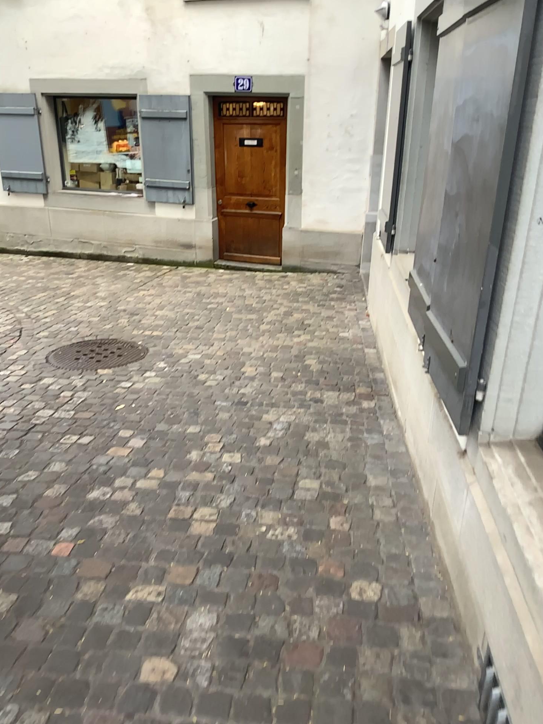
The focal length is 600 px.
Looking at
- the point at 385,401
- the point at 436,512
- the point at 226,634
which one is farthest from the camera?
the point at 385,401

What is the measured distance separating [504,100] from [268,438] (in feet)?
6.65

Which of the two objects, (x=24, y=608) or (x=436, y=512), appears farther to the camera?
(x=436, y=512)

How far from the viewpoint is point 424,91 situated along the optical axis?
374 centimetres

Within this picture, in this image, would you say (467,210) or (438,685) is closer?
(438,685)

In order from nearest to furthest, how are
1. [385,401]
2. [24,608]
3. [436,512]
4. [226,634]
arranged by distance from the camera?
1. [226,634]
2. [24,608]
3. [436,512]
4. [385,401]

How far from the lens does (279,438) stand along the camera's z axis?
3166mm

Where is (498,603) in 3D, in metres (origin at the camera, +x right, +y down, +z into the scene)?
(0.55, 0.59, 1.48)

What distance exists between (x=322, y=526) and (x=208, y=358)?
2.21 m

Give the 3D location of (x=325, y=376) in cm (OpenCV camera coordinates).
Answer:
(36, 9, 400)

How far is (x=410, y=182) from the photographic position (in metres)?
4.11

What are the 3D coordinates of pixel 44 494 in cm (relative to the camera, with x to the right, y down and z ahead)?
(-99, 58, 264)

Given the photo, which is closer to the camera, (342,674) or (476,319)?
(342,674)

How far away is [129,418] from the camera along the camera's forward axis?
344cm

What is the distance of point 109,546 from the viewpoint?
229cm

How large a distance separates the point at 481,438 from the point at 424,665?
2.19ft

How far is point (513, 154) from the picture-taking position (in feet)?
5.11

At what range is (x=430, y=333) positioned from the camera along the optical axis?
2.34m

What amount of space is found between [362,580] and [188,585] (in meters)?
0.59

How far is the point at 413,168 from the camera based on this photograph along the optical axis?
403 cm

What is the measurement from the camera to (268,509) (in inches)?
98.6

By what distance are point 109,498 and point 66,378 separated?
1.64 meters

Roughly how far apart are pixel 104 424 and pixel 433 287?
2008 mm
